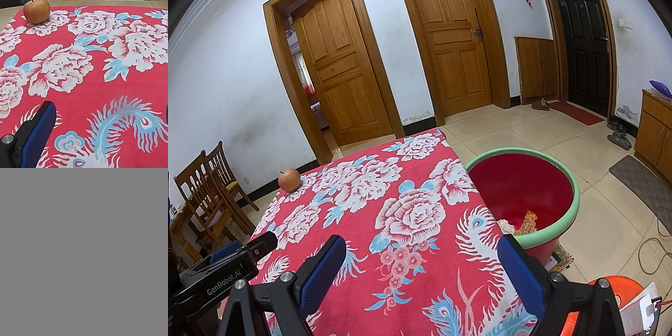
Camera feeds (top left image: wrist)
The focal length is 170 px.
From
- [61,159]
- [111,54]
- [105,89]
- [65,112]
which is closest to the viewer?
[61,159]

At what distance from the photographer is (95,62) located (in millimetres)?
316

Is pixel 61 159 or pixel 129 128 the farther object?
pixel 129 128

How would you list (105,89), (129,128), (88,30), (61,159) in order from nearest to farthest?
(61,159)
(129,128)
(105,89)
(88,30)

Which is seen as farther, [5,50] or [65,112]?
[5,50]

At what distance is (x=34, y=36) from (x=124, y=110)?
268 mm

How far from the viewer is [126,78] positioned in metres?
0.285

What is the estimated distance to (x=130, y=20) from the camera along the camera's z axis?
410 mm

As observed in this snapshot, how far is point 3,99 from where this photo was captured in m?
0.271

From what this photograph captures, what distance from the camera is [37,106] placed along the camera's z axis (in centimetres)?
26.0

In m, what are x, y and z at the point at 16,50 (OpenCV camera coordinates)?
(-0.148, -0.066, 0.354)

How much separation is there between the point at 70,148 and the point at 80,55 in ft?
0.593

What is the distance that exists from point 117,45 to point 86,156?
229mm

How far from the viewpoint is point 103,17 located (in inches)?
16.82

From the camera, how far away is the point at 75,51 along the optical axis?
341 millimetres

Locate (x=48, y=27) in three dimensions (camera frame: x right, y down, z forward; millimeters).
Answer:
(-93, -137, 410)

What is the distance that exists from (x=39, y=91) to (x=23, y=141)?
204 mm

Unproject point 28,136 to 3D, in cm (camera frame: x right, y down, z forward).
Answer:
(-2.9, 2.8, 8.5)

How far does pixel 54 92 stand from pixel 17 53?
0.142 m

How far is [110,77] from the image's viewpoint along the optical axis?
0.289 meters

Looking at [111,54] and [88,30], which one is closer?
[111,54]

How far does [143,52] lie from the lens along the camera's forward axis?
327mm

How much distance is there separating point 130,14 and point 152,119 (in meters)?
0.315
